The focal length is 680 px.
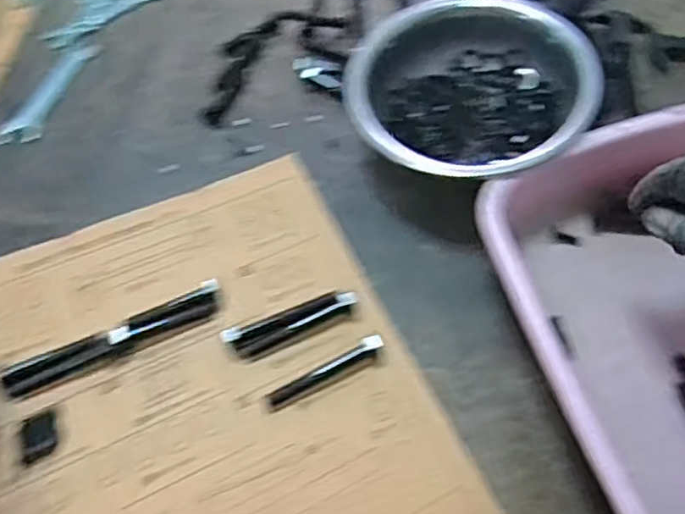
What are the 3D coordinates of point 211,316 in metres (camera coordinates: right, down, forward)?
(-0.083, 0.038, 0.452)

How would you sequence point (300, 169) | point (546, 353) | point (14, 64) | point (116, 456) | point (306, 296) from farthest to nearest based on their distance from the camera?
point (14, 64), point (300, 169), point (306, 296), point (116, 456), point (546, 353)

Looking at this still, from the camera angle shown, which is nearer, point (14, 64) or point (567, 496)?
point (567, 496)

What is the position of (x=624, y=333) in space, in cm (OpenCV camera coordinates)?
(18.5, 5.0, 43.1)

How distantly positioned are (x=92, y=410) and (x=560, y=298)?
30.1cm

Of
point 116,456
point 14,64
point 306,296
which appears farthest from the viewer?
point 14,64

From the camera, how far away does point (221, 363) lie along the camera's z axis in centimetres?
43.7

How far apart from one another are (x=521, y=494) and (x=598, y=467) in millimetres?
60

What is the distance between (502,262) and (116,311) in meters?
0.249

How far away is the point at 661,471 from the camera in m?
0.386

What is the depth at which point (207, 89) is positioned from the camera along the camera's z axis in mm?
563

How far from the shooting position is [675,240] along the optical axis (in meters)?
0.339

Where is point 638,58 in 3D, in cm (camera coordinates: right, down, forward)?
(26.1, -17.5, 56.5)

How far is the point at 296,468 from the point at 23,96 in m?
0.378

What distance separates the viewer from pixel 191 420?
422 millimetres

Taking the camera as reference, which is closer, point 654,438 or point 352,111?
point 654,438

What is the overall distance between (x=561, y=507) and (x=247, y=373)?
0.203 meters

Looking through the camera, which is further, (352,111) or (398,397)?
(352,111)

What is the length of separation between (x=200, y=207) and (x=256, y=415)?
0.535ft

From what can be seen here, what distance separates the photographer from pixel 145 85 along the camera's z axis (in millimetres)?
568

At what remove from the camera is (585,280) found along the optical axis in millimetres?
450

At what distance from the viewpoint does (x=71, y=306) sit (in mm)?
461

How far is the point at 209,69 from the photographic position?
57.4 centimetres
